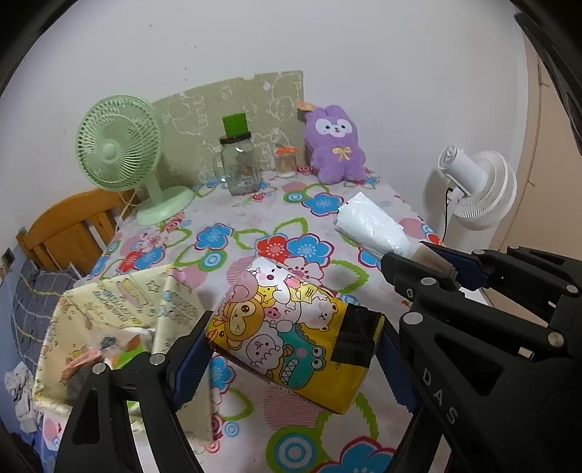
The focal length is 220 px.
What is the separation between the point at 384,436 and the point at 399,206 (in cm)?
39.8

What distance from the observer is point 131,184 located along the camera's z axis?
375 millimetres

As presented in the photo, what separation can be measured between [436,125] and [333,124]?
40.9 centimetres

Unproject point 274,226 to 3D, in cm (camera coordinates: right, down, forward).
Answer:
(-3.2, -4.9, 38.9)

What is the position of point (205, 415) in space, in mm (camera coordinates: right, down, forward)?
(-78, 143, 150)

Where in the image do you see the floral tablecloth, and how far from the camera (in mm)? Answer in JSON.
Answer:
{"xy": [232, 233], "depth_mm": 386}

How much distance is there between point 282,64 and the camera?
1.359ft

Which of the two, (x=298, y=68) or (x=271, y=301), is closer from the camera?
(x=271, y=301)

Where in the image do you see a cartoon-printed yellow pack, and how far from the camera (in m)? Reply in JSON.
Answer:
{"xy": [295, 335], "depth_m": 0.091}

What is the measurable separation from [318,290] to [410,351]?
5.4cm

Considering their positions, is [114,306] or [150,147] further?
[150,147]

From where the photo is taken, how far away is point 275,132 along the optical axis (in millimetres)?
540

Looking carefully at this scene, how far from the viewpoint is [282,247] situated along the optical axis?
34.4 cm

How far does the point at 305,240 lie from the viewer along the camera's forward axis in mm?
352

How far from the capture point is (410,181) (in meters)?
0.679

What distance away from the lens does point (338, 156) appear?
467 mm

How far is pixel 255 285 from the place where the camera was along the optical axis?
0.106 metres

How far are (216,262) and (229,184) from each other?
8.96 inches

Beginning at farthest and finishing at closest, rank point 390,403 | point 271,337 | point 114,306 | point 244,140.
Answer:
point 244,140, point 114,306, point 390,403, point 271,337
